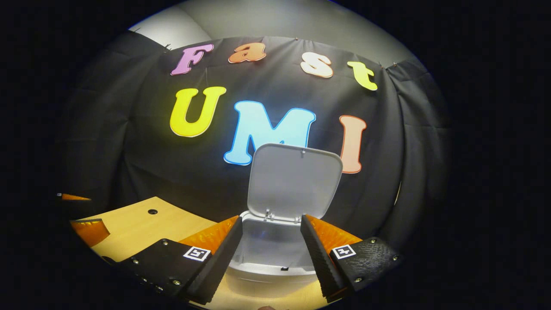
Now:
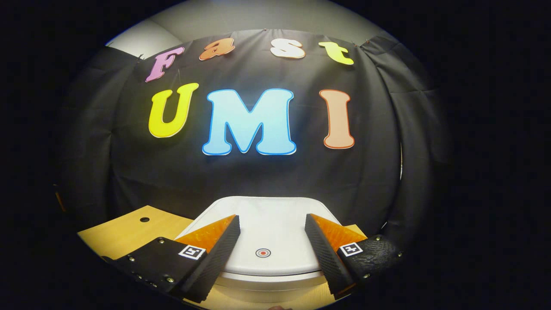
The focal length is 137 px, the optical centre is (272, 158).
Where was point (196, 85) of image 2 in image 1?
[223, 90]
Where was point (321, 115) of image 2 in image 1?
[337, 140]
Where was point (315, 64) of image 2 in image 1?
[341, 86]
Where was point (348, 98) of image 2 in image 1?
[364, 126]
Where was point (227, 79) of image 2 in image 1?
[255, 90]
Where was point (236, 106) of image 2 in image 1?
[261, 121]
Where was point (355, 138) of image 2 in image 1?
[362, 165]
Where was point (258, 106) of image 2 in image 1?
[282, 124]
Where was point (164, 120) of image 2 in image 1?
[187, 119]
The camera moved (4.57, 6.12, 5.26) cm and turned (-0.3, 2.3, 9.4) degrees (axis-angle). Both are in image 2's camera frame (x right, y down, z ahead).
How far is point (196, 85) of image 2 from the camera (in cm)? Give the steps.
In image 1: (223, 90)
Lens distortion: too large to triangulate
Depth by eye ≈ 48.1 cm
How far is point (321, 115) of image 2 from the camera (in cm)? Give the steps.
In image 1: (337, 140)
Lens distortion: too large to triangulate
Depth by eye ≈ 50.4 cm
